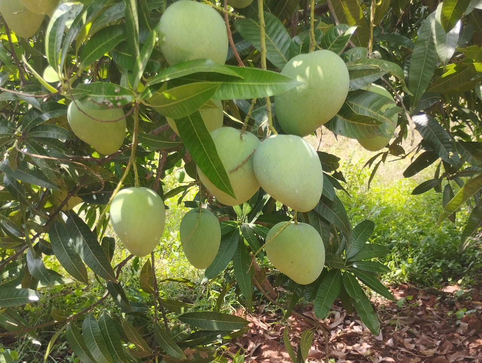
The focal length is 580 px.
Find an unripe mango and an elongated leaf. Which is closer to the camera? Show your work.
Unripe mango: pixel (313, 92), depth ≈ 69.4 cm
Elongated leaf: pixel (423, 60), depth ≈ 101.4 cm
Depths: 69.4 < 101.4
Closer to the camera: unripe mango
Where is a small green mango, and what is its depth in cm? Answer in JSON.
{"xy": [138, 219], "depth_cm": 76.4}
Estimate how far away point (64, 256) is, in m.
1.18
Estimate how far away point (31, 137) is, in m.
1.12
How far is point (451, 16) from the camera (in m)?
0.91
